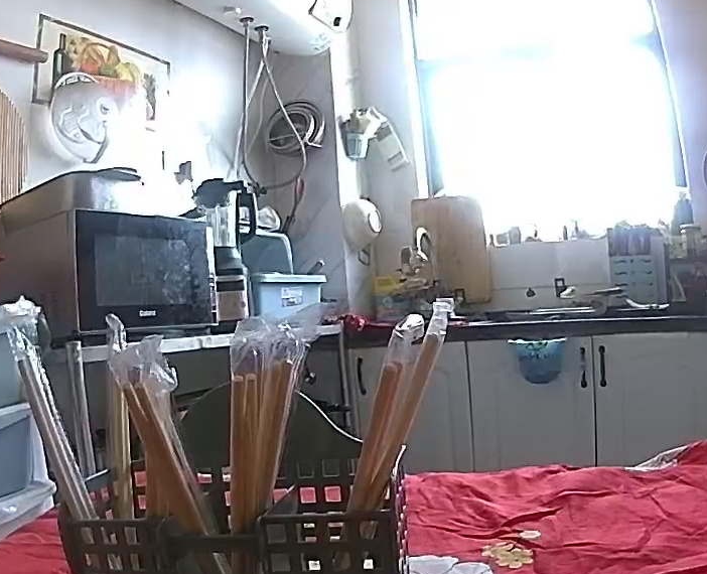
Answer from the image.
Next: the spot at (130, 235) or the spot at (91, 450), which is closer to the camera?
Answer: The spot at (91, 450) is closer.
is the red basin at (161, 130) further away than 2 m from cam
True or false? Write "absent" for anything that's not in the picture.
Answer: absent
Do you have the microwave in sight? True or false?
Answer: true
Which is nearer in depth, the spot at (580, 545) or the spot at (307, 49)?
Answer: The spot at (580, 545), I think.
